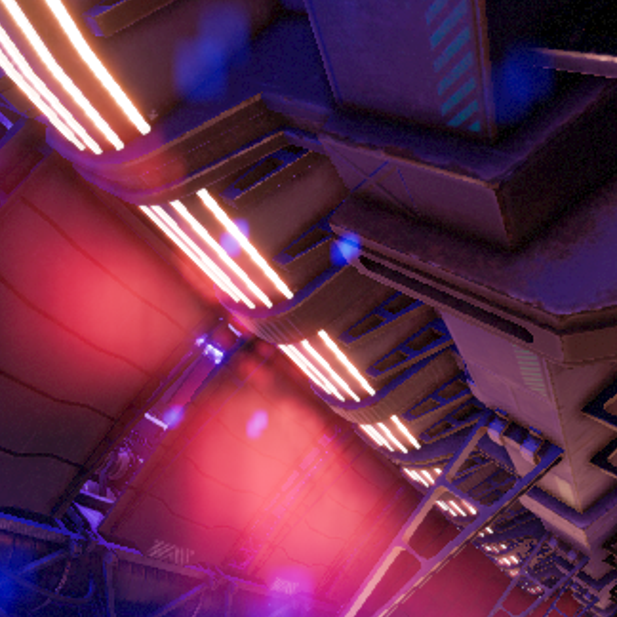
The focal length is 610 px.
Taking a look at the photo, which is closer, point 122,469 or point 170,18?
point 170,18

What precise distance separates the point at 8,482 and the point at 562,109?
26.6 ft

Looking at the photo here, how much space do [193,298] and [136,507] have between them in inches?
146

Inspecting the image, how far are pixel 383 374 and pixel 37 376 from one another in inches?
185

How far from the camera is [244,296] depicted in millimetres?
4218

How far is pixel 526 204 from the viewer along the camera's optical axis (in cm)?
205

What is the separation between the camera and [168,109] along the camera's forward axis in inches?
116

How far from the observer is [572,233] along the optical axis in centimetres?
216

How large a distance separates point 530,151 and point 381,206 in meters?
0.71

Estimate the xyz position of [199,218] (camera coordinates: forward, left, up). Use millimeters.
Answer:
(3484, 644, 509)

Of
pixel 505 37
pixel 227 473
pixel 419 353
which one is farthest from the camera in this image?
pixel 227 473

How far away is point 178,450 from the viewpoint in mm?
10086

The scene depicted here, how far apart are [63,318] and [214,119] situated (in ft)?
18.1

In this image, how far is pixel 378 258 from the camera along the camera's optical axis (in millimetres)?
2537

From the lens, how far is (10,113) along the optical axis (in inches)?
317

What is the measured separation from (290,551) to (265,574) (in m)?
0.84

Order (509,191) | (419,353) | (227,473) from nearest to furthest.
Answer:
(509,191) → (419,353) → (227,473)

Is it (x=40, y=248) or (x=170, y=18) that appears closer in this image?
(x=170, y=18)

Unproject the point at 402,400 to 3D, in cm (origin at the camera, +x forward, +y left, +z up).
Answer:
(587, -87, -90)

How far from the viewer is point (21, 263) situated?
267 inches

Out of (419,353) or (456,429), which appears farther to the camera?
(456,429)

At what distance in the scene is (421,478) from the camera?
8062mm

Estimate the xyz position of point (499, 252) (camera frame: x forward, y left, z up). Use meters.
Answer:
(2.22, -0.65, 0.19)
